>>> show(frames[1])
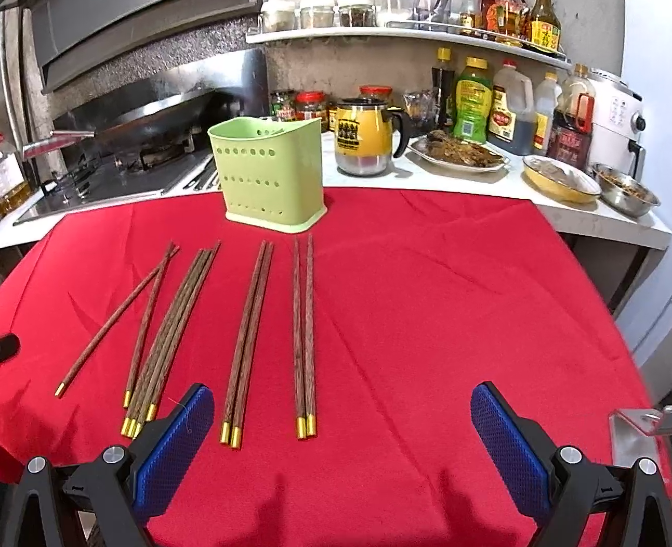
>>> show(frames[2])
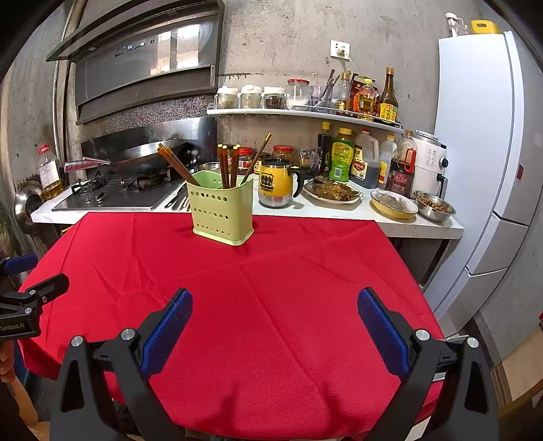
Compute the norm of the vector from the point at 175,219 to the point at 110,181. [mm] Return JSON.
{"value_mm": 665}

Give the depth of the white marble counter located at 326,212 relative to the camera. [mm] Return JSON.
{"value_mm": 612}

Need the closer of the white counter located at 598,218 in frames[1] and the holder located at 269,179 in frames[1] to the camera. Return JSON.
{"value": "holder"}

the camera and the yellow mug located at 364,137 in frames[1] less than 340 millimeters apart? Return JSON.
{"value": false}

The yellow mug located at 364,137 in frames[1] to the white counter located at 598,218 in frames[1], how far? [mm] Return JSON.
{"value_mm": 490}

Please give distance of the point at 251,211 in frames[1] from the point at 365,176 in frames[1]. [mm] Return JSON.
{"value_mm": 230}

